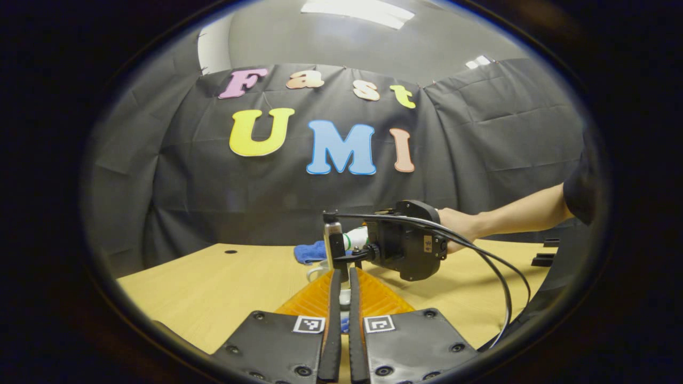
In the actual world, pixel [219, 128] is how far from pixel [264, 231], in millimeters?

The direct distance between pixel [219, 128] and pixel [264, 231] works out to 681 mm.

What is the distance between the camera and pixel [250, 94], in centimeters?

Pixel [250, 94] sits 74.9 cm from the camera.

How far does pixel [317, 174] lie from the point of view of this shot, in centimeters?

From where the picture was taken, pixel [317, 174] is about 80.3 cm away.

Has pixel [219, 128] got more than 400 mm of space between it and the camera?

yes

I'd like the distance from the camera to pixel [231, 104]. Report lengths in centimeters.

Looking through the camera, pixel [231, 104] is about 71.2 cm away.

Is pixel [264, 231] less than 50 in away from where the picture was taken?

yes

